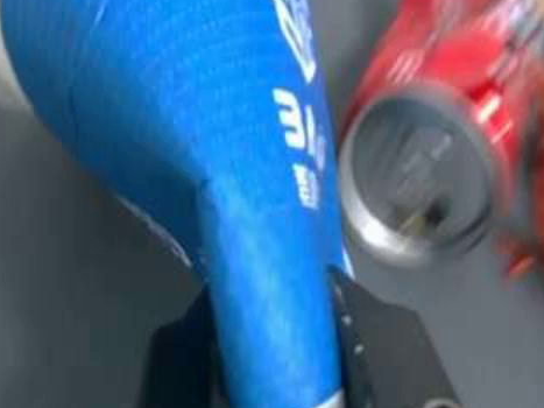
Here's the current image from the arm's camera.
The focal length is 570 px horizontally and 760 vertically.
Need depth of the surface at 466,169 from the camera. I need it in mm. 182 mm
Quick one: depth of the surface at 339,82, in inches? 10.1 in
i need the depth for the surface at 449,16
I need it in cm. 20.2 cm
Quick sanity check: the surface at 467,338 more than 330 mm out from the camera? no
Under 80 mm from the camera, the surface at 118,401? no
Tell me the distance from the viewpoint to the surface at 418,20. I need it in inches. 8.5 in
